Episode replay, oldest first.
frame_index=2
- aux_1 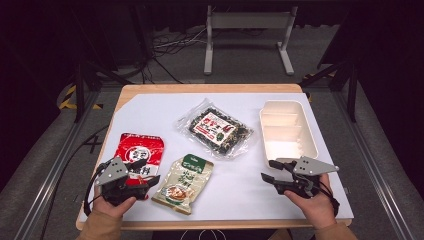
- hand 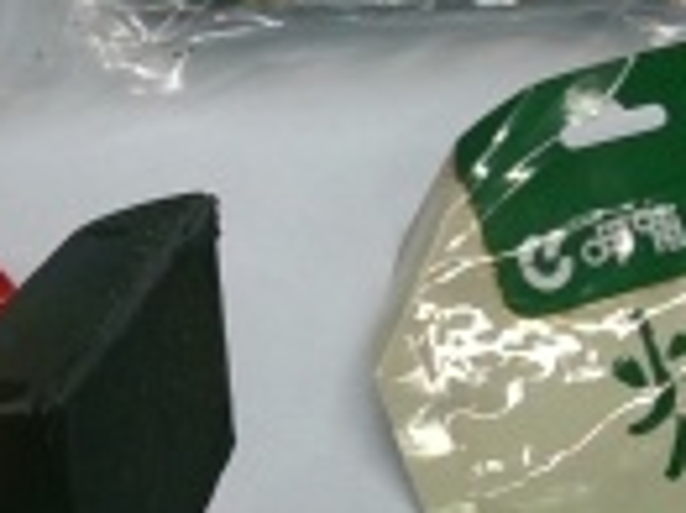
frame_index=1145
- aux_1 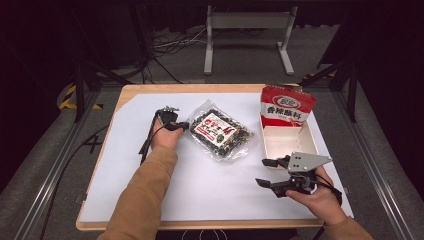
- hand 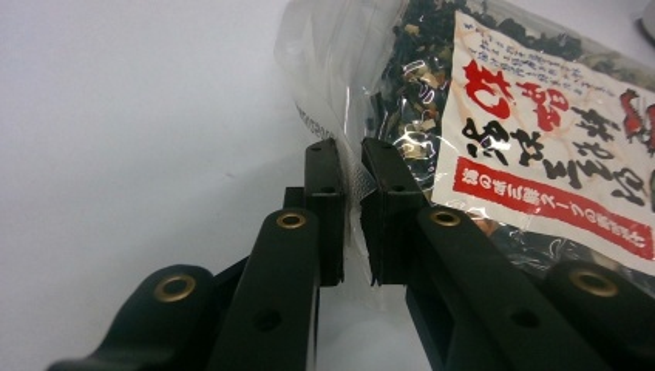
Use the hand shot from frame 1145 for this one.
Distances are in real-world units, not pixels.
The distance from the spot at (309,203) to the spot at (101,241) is six centimetres.
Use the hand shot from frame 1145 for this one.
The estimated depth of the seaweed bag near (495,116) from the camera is thirteen centimetres.
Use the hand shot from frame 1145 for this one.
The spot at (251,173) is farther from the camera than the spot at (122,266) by two centimetres.
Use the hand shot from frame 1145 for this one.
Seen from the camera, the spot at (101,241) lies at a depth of ten centimetres.
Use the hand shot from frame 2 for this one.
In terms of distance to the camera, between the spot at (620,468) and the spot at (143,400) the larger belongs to the spot at (620,468).
